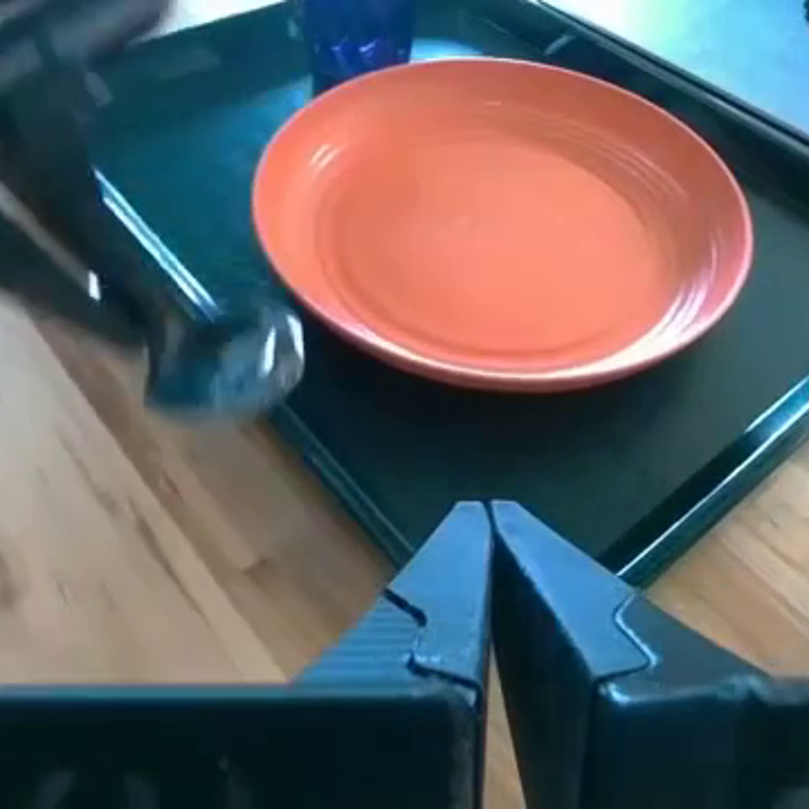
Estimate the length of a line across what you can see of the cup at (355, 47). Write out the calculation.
Actual size ≈ 6.6 cm
Opposite edges: (308, 47), (410, 47)
Apparent size = 410 − 308 = 102 px
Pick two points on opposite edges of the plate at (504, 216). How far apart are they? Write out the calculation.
Actual size ≈ 24.2 cm
Opposite edges: (255, 206), (752, 244)
Apparent size = √((752 − 255)² + (244 − 206)²) = 498 px
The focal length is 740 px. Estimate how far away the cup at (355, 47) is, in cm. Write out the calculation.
Distance from the camera = focal length × actual size / apparent size = 740 × 6.6 / 102 = 47.9 cm
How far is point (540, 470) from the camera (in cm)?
31.4
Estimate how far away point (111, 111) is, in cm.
45.8
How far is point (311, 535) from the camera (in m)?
0.292
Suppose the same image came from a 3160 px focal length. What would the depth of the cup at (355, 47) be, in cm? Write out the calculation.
Distance from the camera = focal length × actual size / apparent size = 3160 × 6.6 / 102 = 204.5 cm
